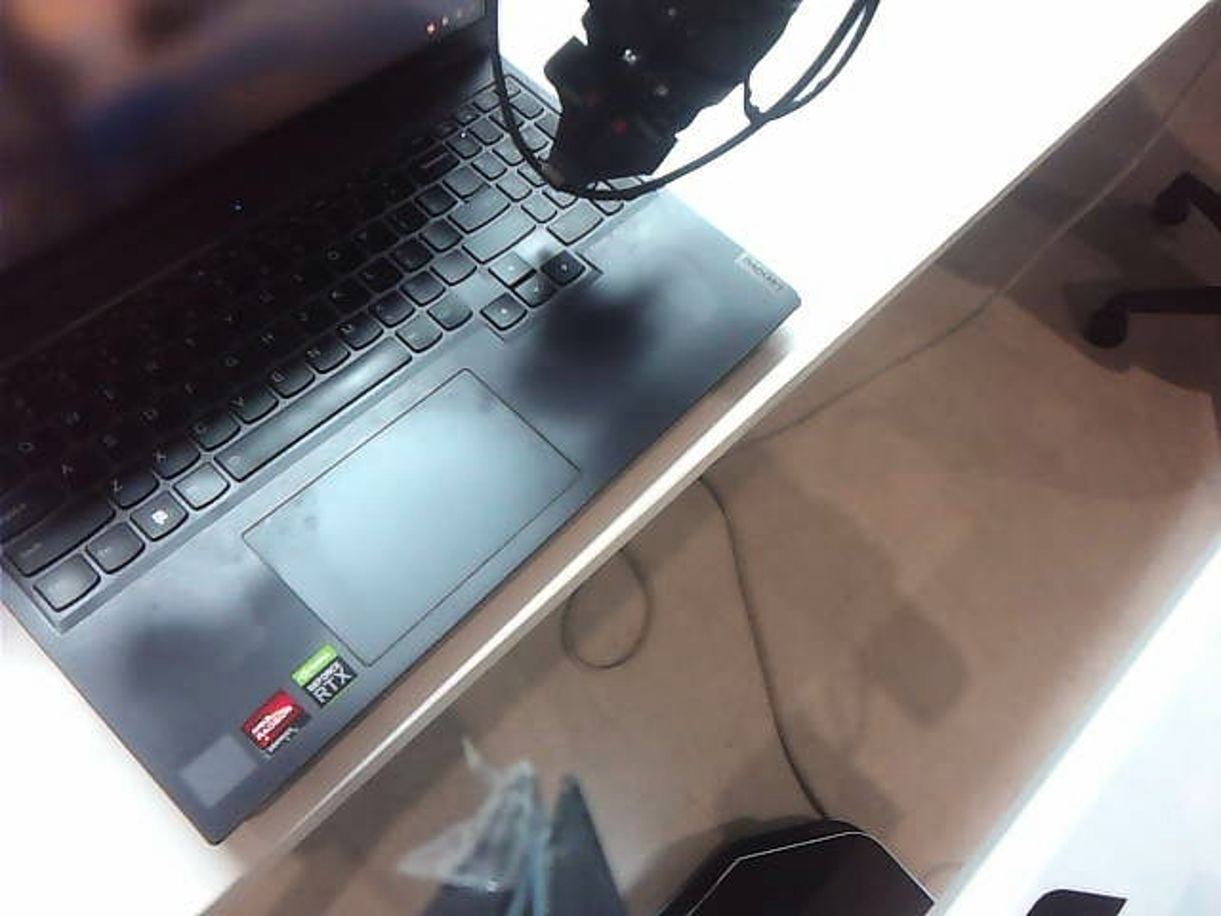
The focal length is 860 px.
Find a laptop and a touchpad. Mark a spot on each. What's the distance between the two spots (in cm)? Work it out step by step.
Laptop: at (325, 361), depth ≈ 39.0 cm
Touchpad: at (395, 525), depth ≈ 36.1 cm
Gap in the image plane ≈ 8.2 cm
Depth gap = 39.0 - 36.1 = 2.9 cm
Straight-line distance = √(gap in the image plane² + depth gap²) = √(8.2² + 2.9²) = 8.7 cm
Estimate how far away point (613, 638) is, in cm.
115.1
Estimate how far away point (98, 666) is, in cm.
31.8
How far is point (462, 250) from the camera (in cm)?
43.2
